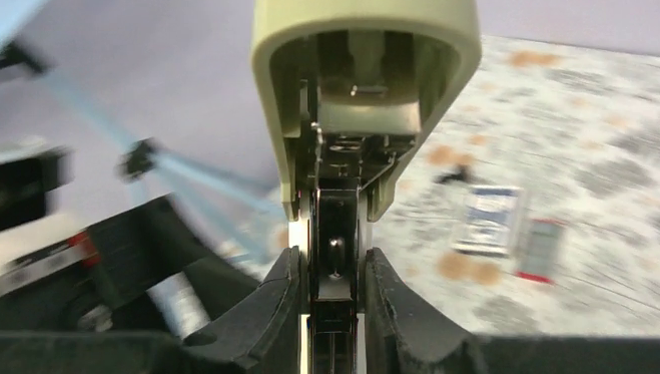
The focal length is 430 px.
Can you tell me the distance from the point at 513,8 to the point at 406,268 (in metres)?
0.427

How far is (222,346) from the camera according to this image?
0.070 meters

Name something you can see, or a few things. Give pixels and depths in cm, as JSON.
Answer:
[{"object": "stapler", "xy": [365, 49], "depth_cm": 7.6}]

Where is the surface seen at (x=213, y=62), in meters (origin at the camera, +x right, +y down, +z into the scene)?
(-0.186, -0.198, 0.703)

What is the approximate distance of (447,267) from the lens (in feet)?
1.682

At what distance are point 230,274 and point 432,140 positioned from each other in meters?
0.467

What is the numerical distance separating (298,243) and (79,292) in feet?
0.576

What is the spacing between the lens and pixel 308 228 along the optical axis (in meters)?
0.127

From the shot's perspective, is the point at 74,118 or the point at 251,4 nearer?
the point at 74,118

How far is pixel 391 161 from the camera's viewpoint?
0.096 metres

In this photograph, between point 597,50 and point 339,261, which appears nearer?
point 339,261

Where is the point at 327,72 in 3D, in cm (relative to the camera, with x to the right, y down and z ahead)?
(0.0, -2.0, 7.8)

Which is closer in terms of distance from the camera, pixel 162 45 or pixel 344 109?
pixel 344 109

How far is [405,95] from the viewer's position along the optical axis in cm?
7.9

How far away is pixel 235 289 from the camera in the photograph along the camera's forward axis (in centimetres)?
25.5

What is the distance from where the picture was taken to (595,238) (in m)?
0.443

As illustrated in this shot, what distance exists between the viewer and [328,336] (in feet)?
0.425

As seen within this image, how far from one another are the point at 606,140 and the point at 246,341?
55.5 centimetres
